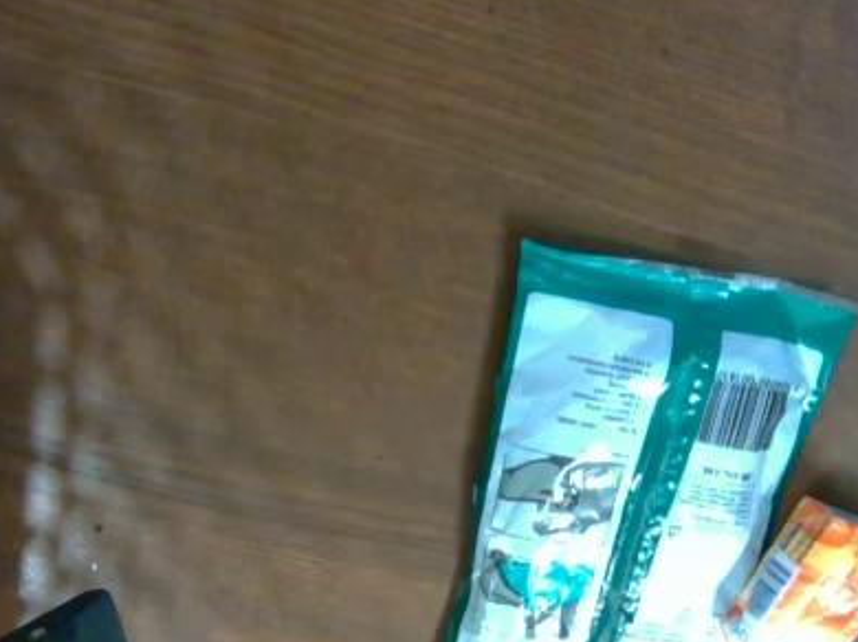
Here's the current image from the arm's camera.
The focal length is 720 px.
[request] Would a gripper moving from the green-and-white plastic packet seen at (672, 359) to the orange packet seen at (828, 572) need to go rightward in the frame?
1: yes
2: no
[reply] 1: yes
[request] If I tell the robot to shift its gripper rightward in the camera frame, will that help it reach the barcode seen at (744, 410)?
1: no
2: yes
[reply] 2: yes
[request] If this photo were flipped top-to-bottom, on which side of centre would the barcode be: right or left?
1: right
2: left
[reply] 1: right
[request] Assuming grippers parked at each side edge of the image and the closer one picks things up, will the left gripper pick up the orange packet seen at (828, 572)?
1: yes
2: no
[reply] 2: no
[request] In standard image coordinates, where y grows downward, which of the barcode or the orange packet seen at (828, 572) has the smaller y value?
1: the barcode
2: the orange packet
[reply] 1: the barcode
